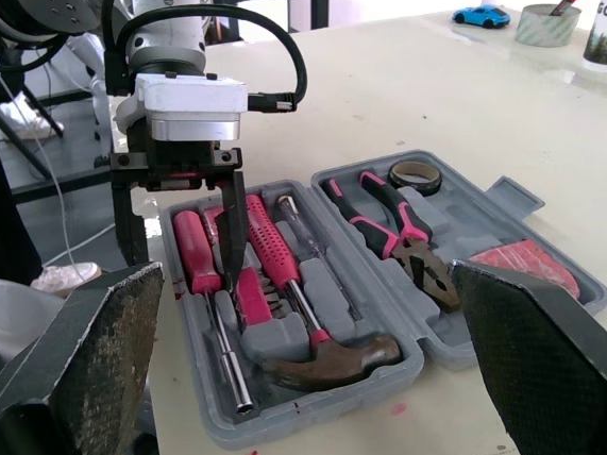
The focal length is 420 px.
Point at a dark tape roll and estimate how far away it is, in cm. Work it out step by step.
Pixel: (402, 174)
Edge pixels: (390, 169), (440, 184)
Span in the image = sqrt((440 - 390)^2 + (184 - 169)^2) = 52 px
True span ≈ 4.2 cm
Depth = focal length * true span / span in the image = 420 * 4.2 / 52 = 33.9 cm
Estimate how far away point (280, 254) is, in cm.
28.5
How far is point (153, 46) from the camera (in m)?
0.229
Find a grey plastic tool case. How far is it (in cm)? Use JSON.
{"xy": [471, 220], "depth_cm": 30.9}
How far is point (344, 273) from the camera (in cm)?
27.3
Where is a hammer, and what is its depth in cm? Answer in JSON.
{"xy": [336, 366], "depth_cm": 22.2}
